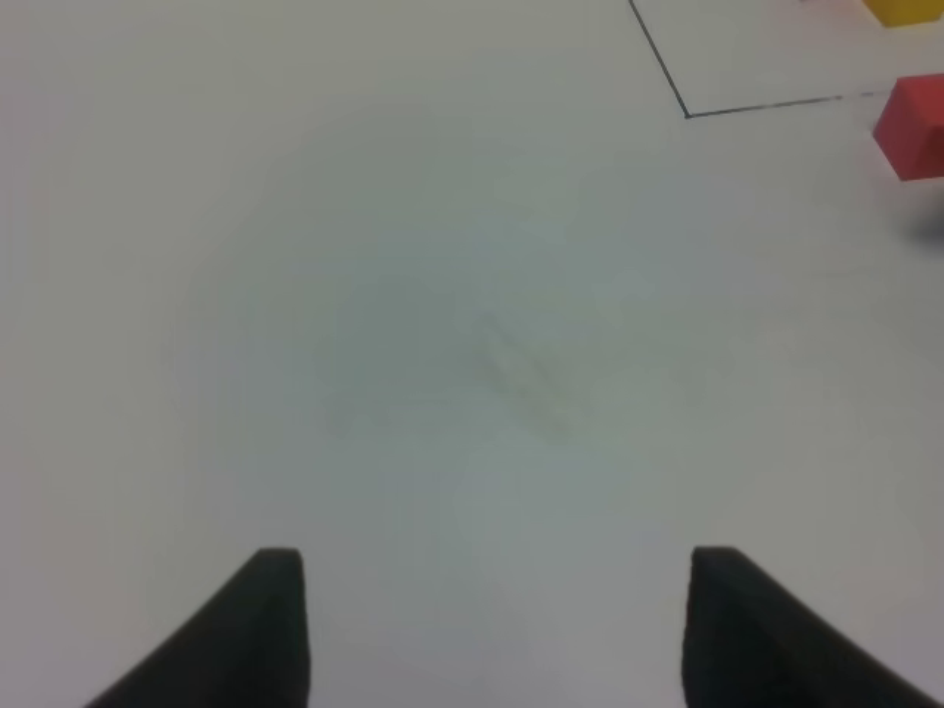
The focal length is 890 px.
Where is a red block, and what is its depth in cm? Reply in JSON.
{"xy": [915, 132], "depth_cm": 47.5}
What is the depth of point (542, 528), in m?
0.365
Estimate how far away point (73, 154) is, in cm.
48.5
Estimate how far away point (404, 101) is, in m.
0.526
